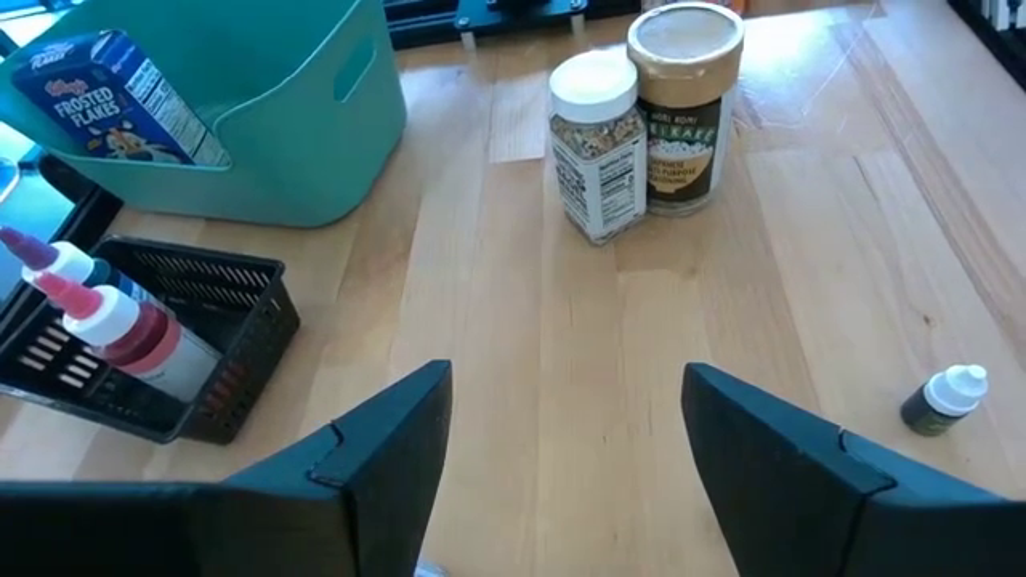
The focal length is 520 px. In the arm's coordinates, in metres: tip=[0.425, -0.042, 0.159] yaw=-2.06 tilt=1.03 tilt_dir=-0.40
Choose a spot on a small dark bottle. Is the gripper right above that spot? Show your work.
Small dark bottle: pixel (946, 399)
Spot straight below the gripper: (598, 556)
Offset right in the image: about 0.153 m
Offset up in the image: about 0.046 m
Image right, in the arm's axes = (cos(yaw), sin(yaw)) = (cos(-2.06), sin(-2.06)) = (-0.470, -0.883)
Image up, in the arm's axes = (-sin(yaw), cos(yaw)) = (0.883, -0.470)
Move = offset right * image right + offset up * image up = 0.153 * (-0.470, -0.883) + 0.046 * (0.883, -0.470) = (-0.031, -0.157) m
Target = tip + move = (0.425, -0.042) + (-0.031, -0.157) = (0.394, -0.199) m
Distance to move = sqrt((-0.031)^2 + (-0.157)^2) = 0.160 m
Lined up (within 0.02 m)? 0.160 >= 0.02, so no
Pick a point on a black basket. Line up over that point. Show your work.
Black basket: pixel (218, 287)
Spot straight below the gripper: (598, 556)
Offset right in the image: about -0.233 m
Offset up in the image: about 0.164 m
Image right, in the arm's axes = (cos(yaw), sin(yaw)) = (cos(-2.06), sin(-2.06)) = (-0.470, -0.883)
Image up, in the arm's axes = (-sin(yaw), cos(yaw)) = (0.883, -0.470)
Move = offset right * image right + offset up * image up = -0.233 * (-0.470, -0.883) + 0.164 * (0.883, -0.470) = (0.254, 0.129) m
Target = tip + move = (0.425, -0.042) + (0.254, 0.129) = (0.679, 0.087) m
Distance to move = sqrt(0.254^2 + 0.129^2) = 0.285 m
Lined up before the move (within 0.02 m)? 0.285 >= 0.02, so no
